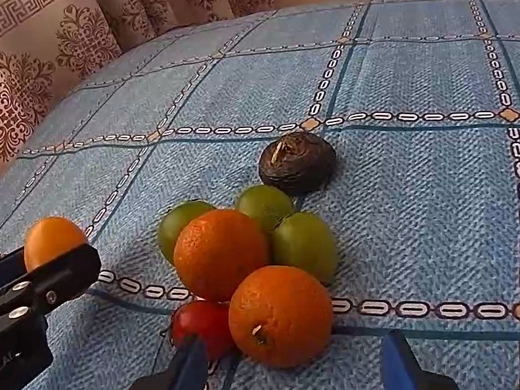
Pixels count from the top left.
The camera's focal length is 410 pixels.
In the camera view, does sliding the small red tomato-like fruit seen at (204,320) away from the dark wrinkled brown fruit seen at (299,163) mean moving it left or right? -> left
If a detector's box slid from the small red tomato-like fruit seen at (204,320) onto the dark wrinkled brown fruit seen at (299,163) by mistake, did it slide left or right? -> right
